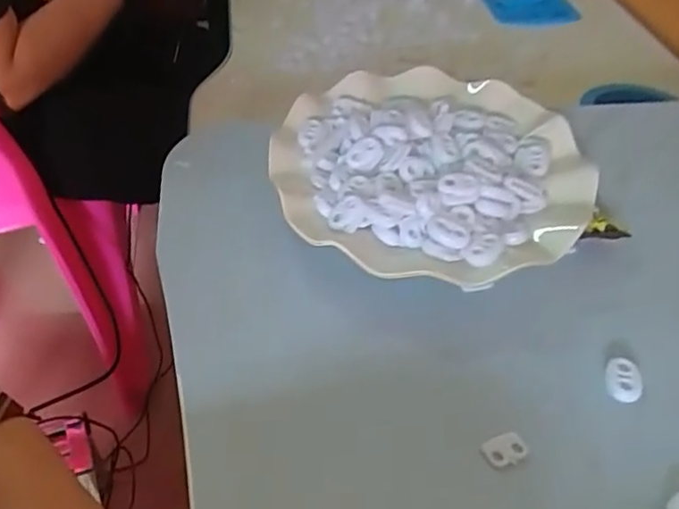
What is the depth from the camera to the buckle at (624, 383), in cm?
28.9
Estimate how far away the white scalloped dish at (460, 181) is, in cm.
36.5
